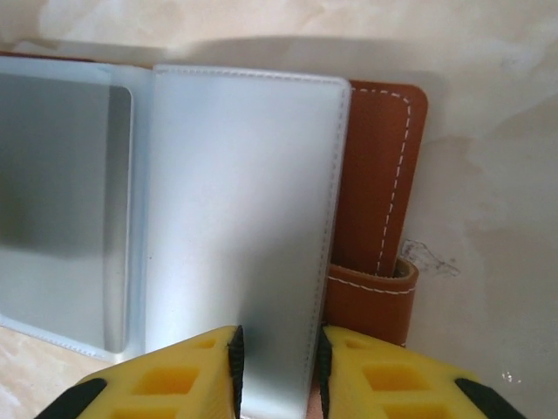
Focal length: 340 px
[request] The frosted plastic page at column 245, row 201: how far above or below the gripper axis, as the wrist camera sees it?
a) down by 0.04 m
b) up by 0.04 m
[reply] b
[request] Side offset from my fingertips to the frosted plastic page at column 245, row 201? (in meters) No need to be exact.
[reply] left by 0.01 m
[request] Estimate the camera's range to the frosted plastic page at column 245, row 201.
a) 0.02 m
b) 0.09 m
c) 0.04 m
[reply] b
